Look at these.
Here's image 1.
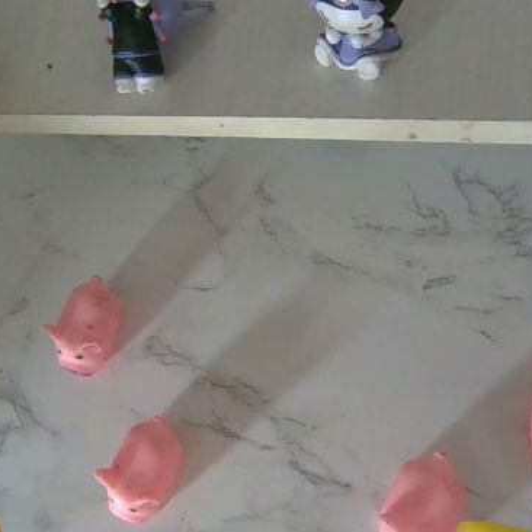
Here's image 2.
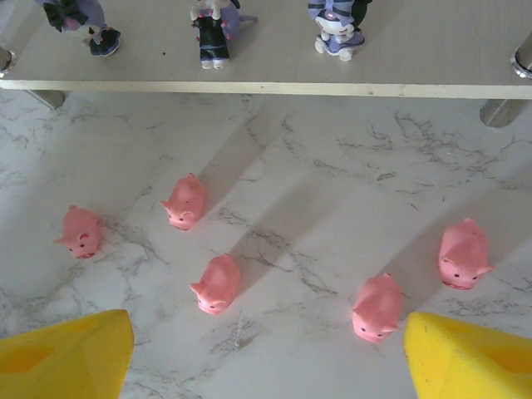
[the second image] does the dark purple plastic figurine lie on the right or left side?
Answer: left
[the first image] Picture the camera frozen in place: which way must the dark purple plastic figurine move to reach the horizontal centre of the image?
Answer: right
